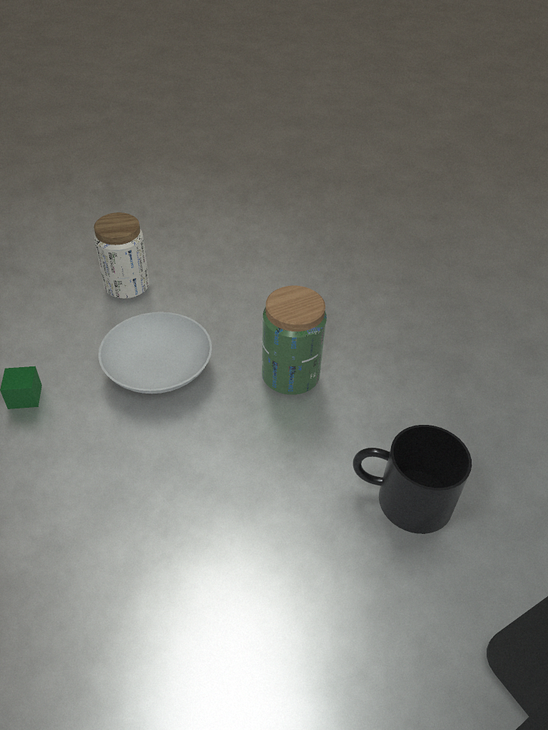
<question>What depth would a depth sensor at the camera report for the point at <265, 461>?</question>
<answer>77.9 centimetres</answer>
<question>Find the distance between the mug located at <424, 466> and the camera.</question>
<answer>76.2 centimetres</answer>
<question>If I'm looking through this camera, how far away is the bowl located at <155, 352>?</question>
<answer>89.7 centimetres</answer>
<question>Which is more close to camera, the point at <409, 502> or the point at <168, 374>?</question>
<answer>the point at <409, 502></answer>
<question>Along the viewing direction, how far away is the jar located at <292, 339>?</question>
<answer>77.5 centimetres</answer>
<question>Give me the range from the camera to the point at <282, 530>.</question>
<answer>71.5 centimetres</answer>
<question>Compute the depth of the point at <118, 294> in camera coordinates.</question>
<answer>96.8 centimetres</answer>
